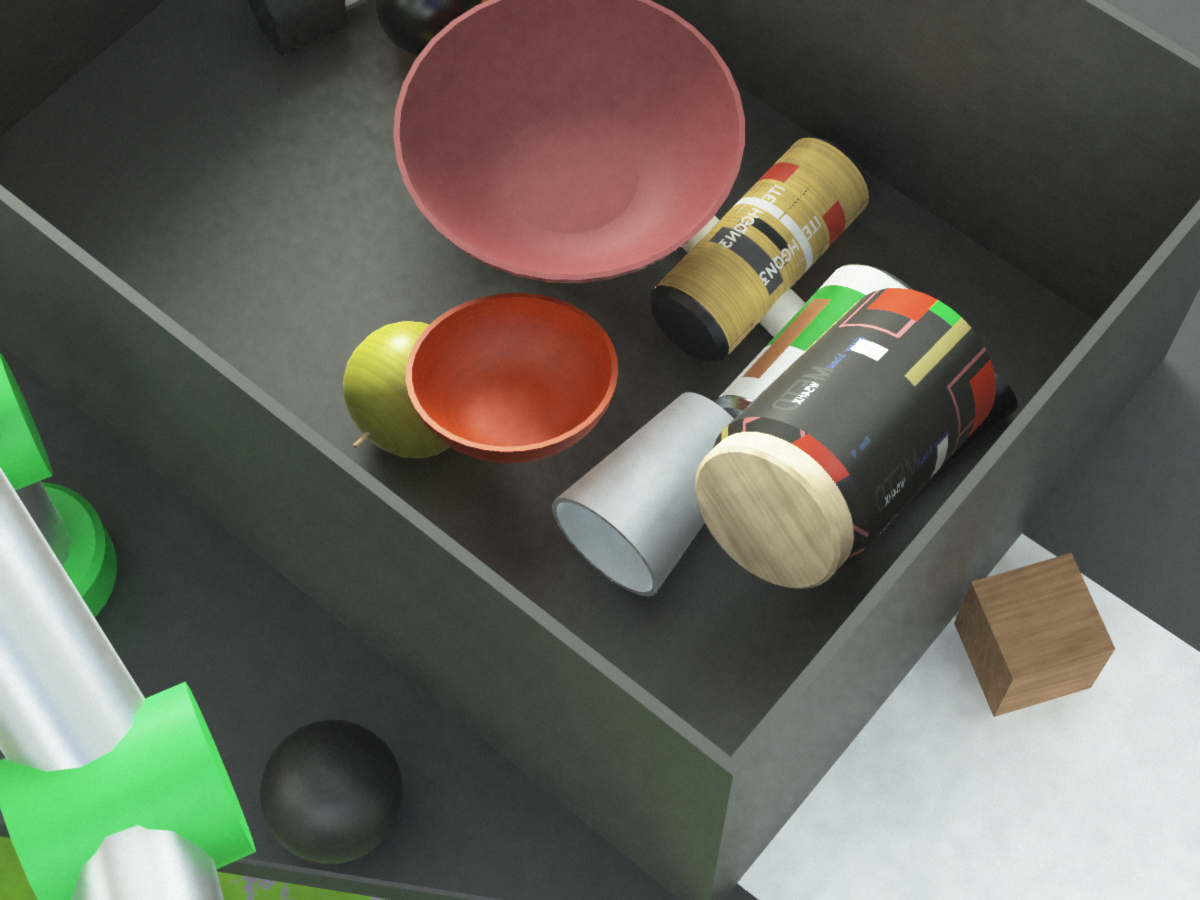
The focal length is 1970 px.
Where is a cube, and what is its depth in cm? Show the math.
Location: (1033, 634)
Opposite edges: (970, 660), (1096, 607)
Span in the image = √((1096 − 970)² + (660 − 607)²) = 137 px
Actual span ≈ 6.9 cm
Depth = focal length × actual span / span in the image = 1970 × 6.9 / 137 = 99.2 cm
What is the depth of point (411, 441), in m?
0.997
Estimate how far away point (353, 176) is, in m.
1.124
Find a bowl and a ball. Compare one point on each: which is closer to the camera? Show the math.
Bowl: pixel (569, 135), depth ≈ 102.8 cm
Ball: pixel (331, 791), depth ≈ 89.3 cm
Comparison: 89.3 < 102.8
Closer to the camera: ball
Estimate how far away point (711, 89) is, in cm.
100.5
